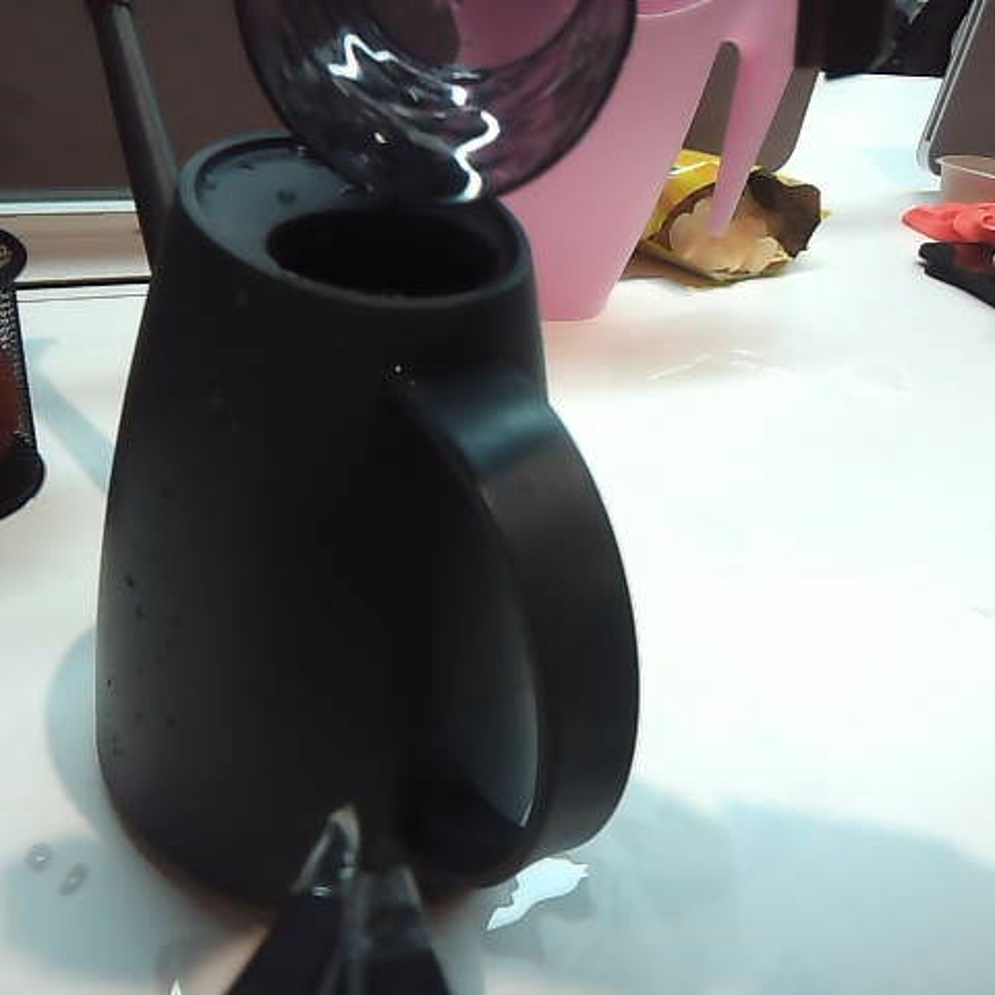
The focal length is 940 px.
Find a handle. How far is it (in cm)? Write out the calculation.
Position in the image: (488, 423)
Endpoints: (500, 367), (553, 852)
Span in the image = √((553 - 500)² + (852 - 367)²) = 488 px
Real span ≈ 9.7 cm
Distance from the camera = focal length · real span / span in the image = 940 · 9.7 / 488 = 18.7 cm
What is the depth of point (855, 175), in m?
1.085
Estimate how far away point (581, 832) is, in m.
0.187
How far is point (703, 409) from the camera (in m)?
0.537
